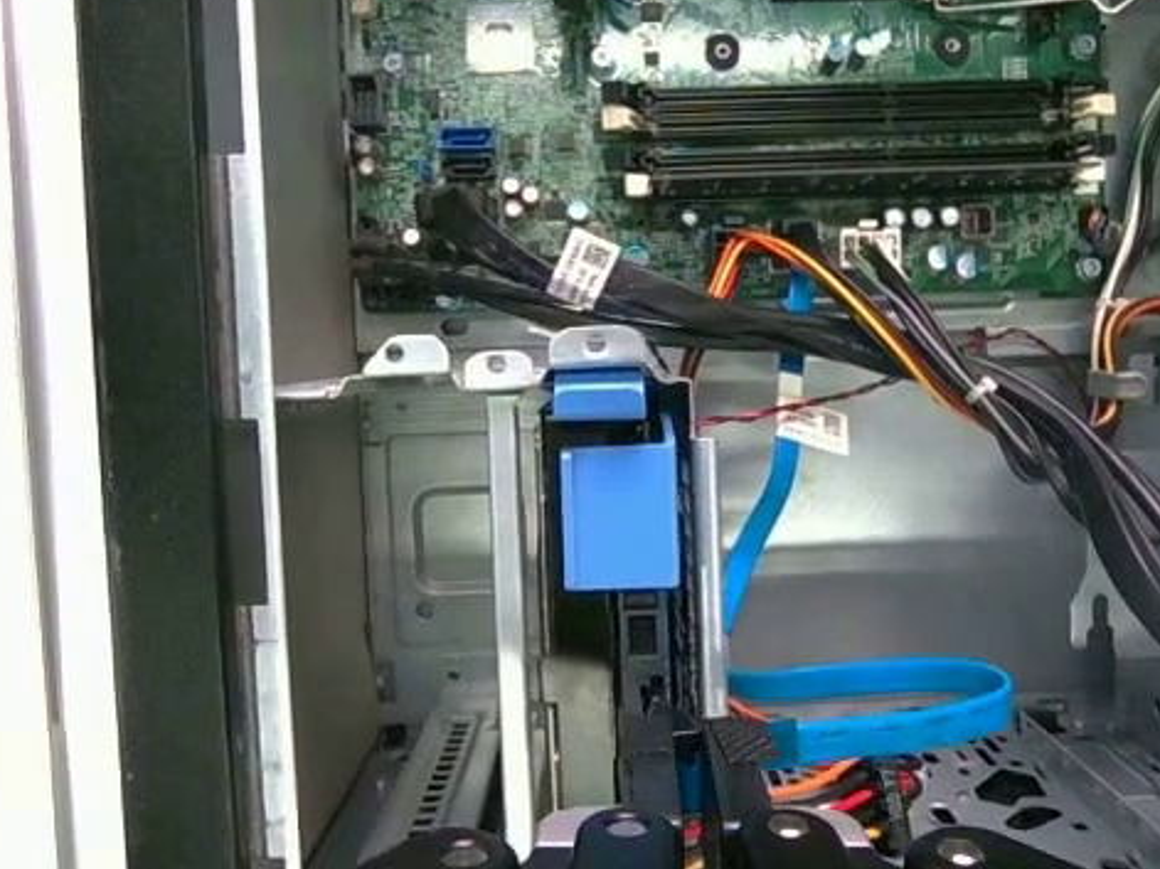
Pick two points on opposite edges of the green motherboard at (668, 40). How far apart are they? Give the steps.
Physical size ≈ 24.3 cm
Edges: (348, 40), (1099, 40)
Size in pixels = 1099 − 348 = 751 px
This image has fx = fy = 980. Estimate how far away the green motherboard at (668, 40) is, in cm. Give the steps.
Depth = focal length × physical size / size in pixels = 980 × 24.3 / 751 = 31.7 cm
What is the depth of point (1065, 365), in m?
0.327
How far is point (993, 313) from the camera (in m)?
0.326
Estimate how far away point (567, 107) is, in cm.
31.4
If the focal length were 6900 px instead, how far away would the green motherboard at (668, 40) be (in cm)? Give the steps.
Depth = focal length × physical size / size in pixels = 6900 × 24.3 / 751 = 223.3 cm
